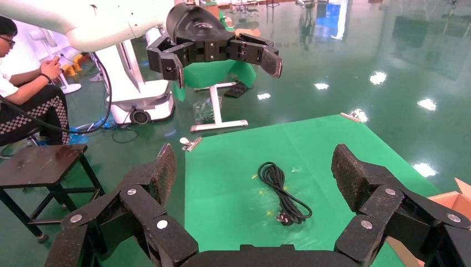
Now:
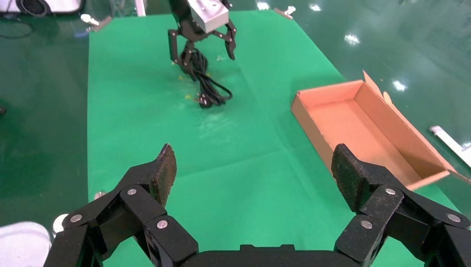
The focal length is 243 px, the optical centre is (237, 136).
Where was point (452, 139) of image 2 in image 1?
out of view
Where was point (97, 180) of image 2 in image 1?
out of view
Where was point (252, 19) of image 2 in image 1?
[319, 126]
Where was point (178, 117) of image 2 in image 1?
[261, 236]
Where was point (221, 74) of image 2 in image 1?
[297, 186]
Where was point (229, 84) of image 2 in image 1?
[306, 197]
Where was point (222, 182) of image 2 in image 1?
out of view
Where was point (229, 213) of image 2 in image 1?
out of view
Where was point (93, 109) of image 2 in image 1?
[189, 227]
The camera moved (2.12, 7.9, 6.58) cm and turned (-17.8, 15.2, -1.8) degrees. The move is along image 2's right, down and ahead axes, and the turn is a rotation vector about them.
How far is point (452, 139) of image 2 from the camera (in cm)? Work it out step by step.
In image 1: out of view, so can't triangulate
Depth by eye ≈ 158.1 cm
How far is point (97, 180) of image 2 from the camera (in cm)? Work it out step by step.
In image 1: out of view, so can't triangulate
Depth by eye ≈ 37.0 cm
